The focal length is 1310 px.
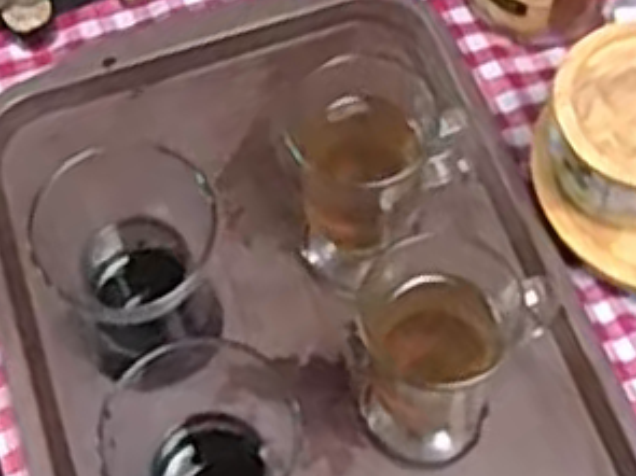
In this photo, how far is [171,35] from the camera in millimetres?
841

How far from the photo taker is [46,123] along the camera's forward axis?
0.813 m

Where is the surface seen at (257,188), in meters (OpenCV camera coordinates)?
(-0.036, -0.030, 0.789)

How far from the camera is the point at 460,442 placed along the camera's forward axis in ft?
2.357

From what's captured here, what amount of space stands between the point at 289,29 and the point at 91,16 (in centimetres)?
12.9

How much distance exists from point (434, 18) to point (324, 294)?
204 millimetres

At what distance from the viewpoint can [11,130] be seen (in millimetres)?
806

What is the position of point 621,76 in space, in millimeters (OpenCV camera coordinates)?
(163, -86, 694)

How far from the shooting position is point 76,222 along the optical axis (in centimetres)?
67.4

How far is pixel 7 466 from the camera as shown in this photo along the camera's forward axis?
2.392 feet

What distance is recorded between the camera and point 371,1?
829mm

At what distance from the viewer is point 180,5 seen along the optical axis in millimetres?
855

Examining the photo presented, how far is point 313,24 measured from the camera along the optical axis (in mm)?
832

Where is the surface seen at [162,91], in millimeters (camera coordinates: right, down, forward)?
(-98, -93, 829)

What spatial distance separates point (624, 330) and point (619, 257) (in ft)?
0.139
